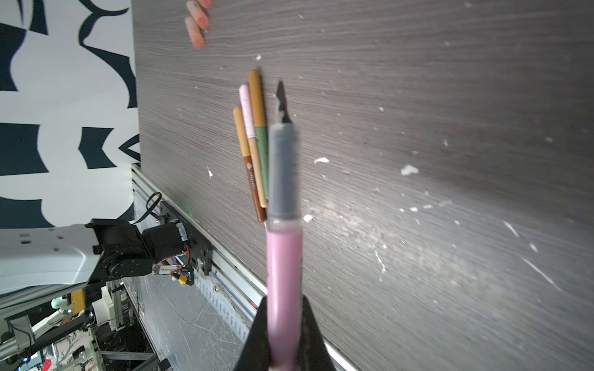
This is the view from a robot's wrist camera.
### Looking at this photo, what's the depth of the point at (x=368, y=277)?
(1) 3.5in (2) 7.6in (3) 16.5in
(2) 7.6in

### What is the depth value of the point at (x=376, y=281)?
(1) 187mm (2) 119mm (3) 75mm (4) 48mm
(1) 187mm

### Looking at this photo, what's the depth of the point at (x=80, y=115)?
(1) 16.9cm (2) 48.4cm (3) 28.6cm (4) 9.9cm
(2) 48.4cm

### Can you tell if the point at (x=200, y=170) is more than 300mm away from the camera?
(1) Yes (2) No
(1) Yes

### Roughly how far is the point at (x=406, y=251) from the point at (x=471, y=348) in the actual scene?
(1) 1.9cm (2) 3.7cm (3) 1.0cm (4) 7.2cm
(4) 7.2cm

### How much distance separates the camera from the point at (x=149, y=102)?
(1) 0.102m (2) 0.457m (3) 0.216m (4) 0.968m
(2) 0.457m

